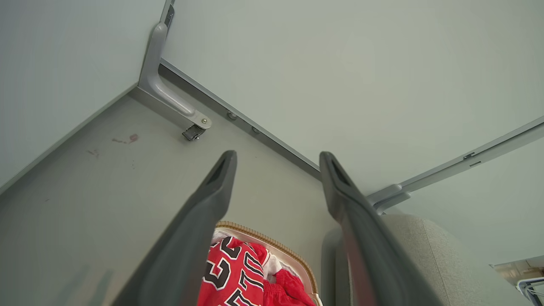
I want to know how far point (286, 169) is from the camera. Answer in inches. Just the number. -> 31.6
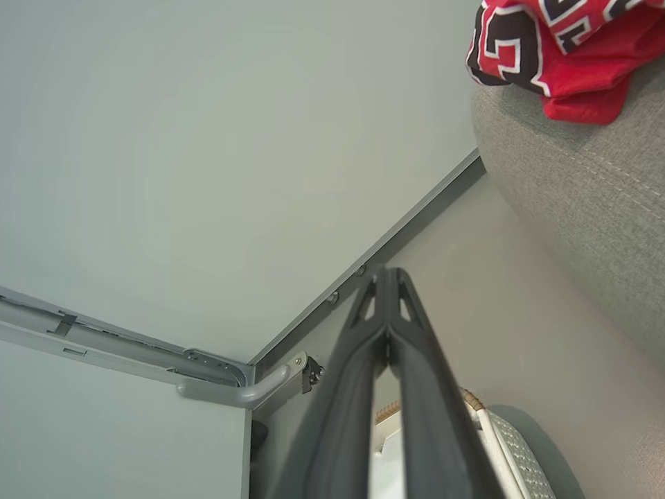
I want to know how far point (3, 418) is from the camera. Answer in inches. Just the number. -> 21.3
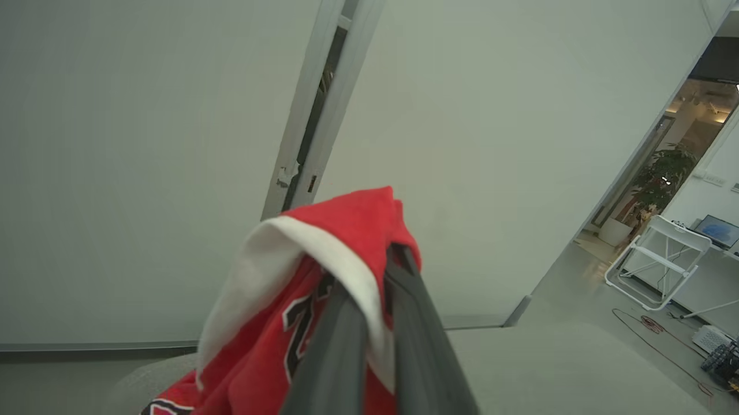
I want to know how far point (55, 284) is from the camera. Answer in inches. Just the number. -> 17.4
